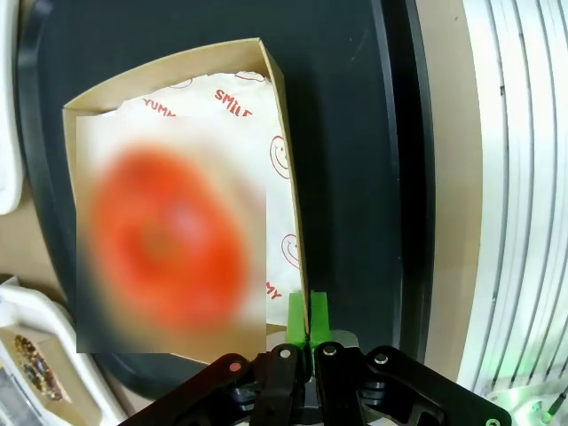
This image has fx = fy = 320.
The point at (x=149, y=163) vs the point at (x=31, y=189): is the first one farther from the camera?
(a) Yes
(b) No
b
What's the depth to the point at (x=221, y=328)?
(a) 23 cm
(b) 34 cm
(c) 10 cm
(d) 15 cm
d
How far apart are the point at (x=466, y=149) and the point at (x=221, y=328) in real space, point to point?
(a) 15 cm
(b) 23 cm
a
